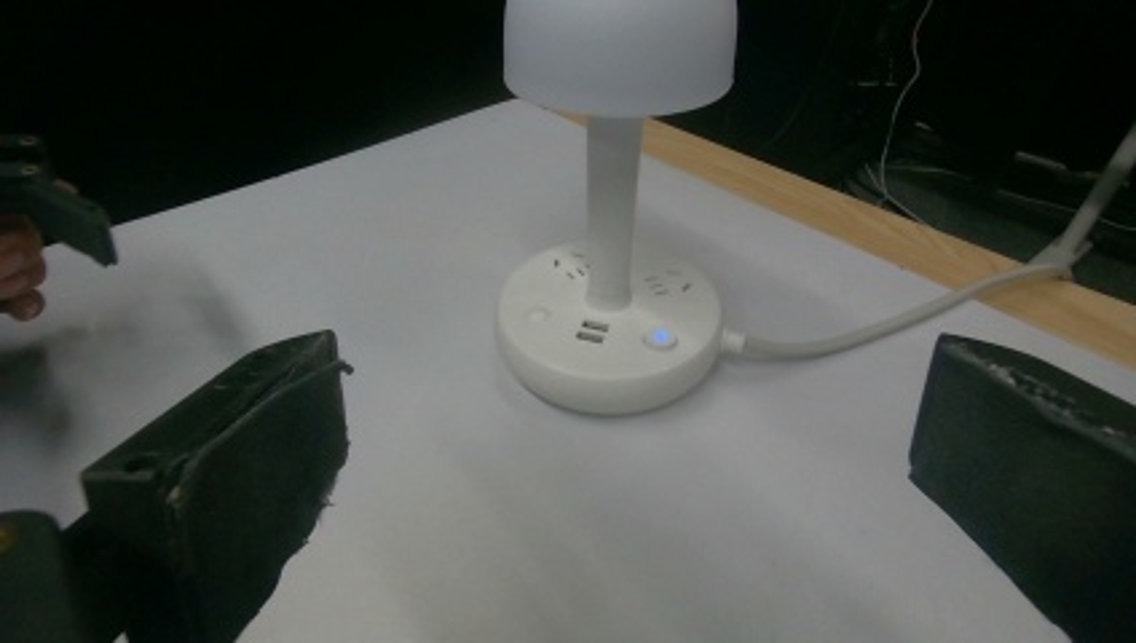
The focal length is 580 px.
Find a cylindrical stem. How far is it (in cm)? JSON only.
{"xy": [612, 132], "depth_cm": 23.4}
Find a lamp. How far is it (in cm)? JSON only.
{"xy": [609, 309], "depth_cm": 29.2}
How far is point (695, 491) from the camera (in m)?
0.249
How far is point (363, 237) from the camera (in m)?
0.400
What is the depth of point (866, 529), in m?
0.235
